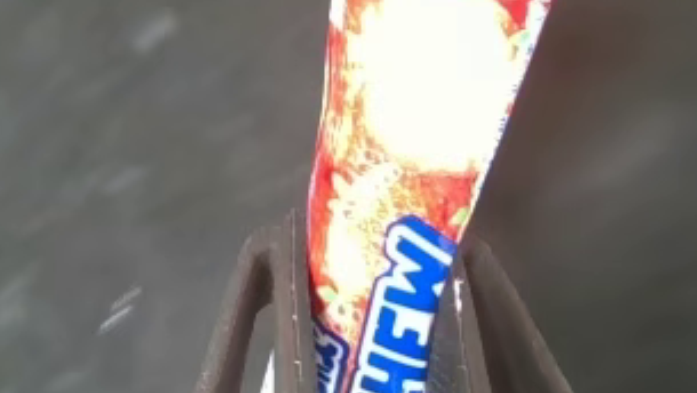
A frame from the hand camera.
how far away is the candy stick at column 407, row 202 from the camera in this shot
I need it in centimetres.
The candy stick at column 407, row 202 sits about 9.9 cm away.

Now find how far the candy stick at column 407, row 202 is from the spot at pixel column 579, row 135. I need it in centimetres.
They're about 10.3 cm apart.

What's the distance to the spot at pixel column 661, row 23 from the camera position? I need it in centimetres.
About 18.4 cm.

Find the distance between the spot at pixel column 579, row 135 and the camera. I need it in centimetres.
Roughly 18.9 cm from the viewpoint.

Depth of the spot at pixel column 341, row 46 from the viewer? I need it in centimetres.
Roughly 9.6 cm.

